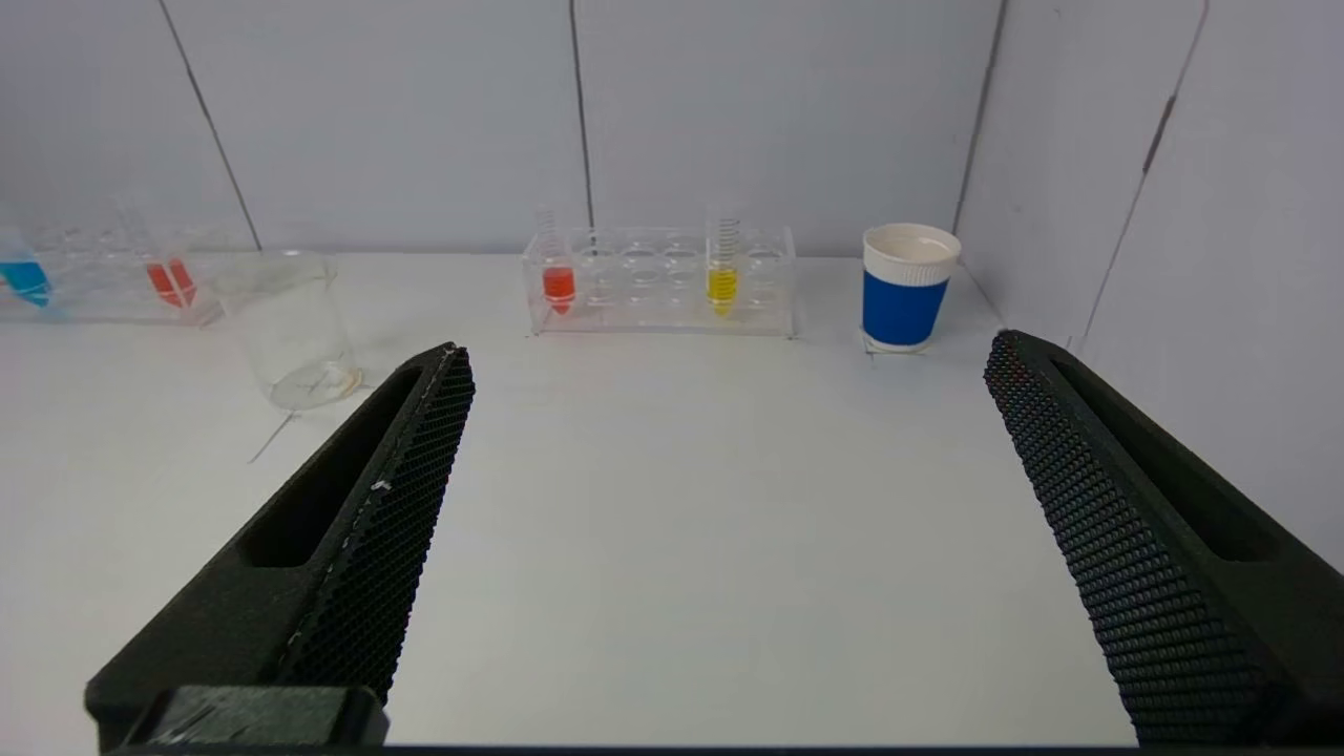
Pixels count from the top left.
**Question:** Estimate the physical length of the cup at pixel (911, 250) from the picture. Use centimetres.
**Answer:** 10.9

**Question:** So how far away from us is the cup at pixel (911, 250) in this picture in centimetres?
**Answer:** 58.0

**Question:** How wide is the cup at pixel (911, 250) where the fingers would close on it in centimetres?
**Answer:** 6.4

